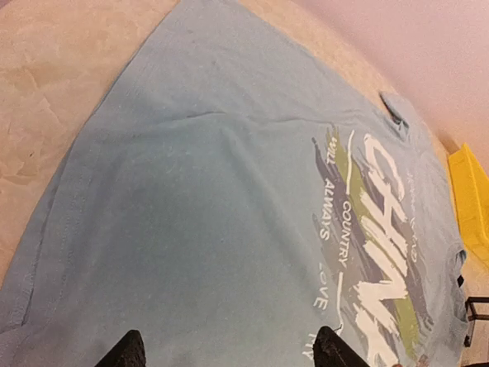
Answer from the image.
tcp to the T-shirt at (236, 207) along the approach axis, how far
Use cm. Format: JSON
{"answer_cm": 14.3}
